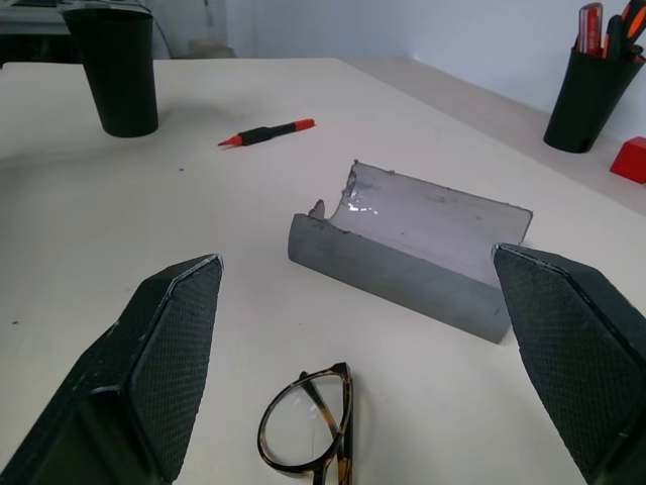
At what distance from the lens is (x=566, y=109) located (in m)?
0.49

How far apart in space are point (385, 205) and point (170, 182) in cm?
19.1

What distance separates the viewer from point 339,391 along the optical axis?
20.2 cm

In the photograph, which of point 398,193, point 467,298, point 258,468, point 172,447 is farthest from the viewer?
point 398,193

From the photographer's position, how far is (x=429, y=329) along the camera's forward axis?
0.24m

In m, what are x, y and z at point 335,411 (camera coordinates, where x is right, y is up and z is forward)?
(0.008, -0.084, 0.193)

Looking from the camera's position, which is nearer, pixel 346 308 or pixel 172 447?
pixel 172 447

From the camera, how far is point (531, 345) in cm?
8.3

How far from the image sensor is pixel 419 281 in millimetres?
243

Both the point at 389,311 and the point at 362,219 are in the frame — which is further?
the point at 362,219

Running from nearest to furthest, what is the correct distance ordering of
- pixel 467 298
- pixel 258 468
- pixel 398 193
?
pixel 258 468 < pixel 467 298 < pixel 398 193

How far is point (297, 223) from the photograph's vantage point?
0.26 m

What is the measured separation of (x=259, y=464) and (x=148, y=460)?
4.91 inches

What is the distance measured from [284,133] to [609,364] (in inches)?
17.17

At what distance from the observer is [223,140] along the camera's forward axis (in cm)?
41.6

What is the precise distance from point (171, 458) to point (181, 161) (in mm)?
358

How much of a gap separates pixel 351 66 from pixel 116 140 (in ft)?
1.69

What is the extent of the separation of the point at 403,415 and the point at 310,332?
6.8 centimetres

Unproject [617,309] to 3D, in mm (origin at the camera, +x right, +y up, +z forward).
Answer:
(49, -11, 65)

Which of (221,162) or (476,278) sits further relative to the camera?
(221,162)

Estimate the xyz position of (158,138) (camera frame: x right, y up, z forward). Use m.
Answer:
(-0.172, 0.109, 0.423)

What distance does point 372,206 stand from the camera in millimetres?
332

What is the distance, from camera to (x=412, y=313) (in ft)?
0.83
